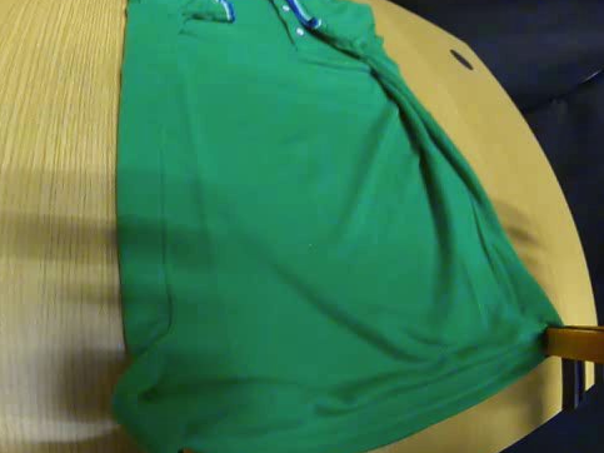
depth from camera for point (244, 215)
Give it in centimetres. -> 22.2 centimetres
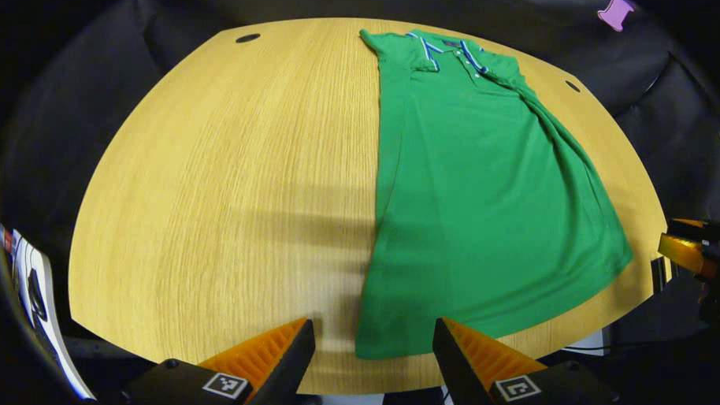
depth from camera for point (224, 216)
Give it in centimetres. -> 18.1 centimetres
